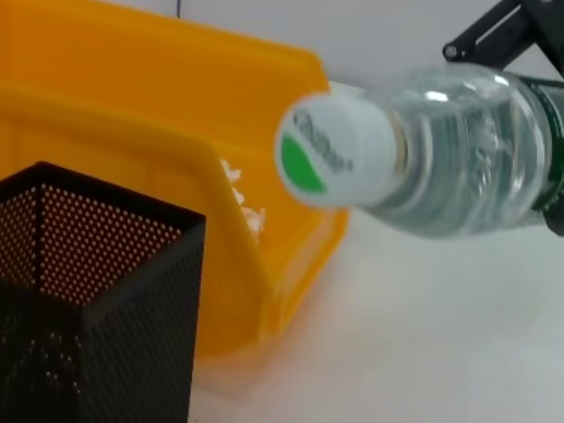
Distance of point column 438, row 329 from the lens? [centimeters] 47.4 cm
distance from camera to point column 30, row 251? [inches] 13.8 in
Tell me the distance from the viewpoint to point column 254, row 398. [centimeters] 40.8 cm
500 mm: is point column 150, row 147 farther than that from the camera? no
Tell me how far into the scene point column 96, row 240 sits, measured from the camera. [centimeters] 34.4 cm
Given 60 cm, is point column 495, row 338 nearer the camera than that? yes
